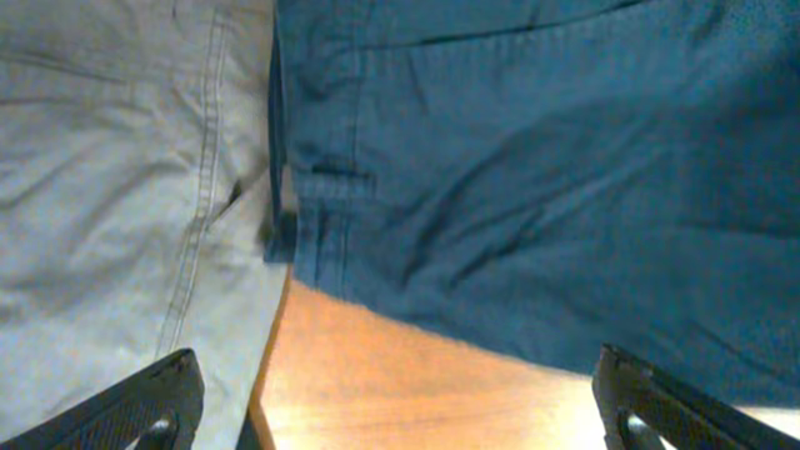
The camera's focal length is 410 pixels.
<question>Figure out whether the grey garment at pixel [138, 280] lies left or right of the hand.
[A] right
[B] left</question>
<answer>[B] left</answer>
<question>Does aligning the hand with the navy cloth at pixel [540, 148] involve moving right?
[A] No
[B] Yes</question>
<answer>[B] Yes</answer>
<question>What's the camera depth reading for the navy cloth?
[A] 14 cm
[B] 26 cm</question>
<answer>[B] 26 cm</answer>
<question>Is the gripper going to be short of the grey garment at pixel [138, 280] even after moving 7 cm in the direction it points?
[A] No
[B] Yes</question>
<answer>[B] Yes</answer>
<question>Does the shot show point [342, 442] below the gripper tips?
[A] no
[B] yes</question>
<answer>[B] yes</answer>
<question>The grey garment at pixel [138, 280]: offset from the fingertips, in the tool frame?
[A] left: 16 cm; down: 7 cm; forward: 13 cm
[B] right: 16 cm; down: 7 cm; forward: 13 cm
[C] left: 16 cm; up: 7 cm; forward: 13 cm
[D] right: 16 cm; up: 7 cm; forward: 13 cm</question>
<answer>[A] left: 16 cm; down: 7 cm; forward: 13 cm</answer>
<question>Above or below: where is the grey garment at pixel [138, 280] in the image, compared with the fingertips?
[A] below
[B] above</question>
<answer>[B] above</answer>
